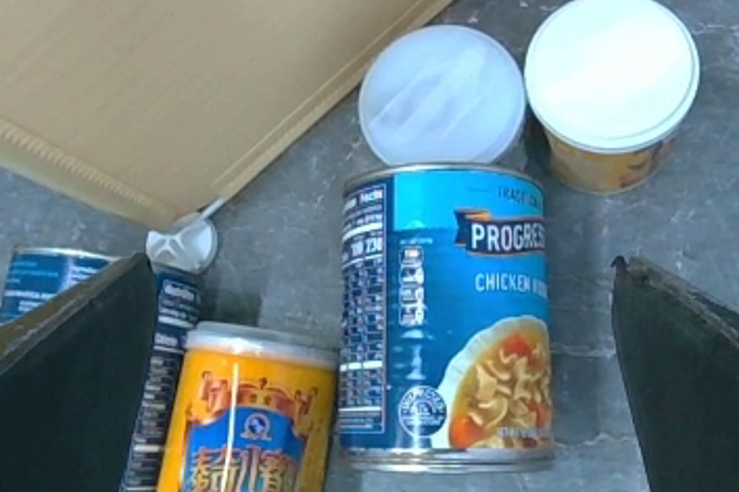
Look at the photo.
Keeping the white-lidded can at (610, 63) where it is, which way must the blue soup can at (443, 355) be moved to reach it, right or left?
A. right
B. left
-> A. right
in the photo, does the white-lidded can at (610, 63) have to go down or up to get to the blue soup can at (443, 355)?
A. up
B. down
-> B. down
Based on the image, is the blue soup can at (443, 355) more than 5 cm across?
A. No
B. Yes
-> B. Yes
